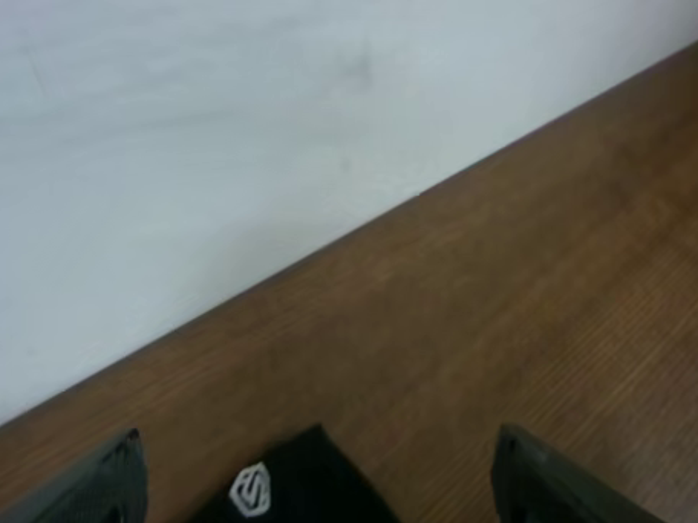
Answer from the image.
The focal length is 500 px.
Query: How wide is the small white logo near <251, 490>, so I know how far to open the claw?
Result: 16 mm.
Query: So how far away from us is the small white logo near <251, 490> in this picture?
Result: 189 mm.
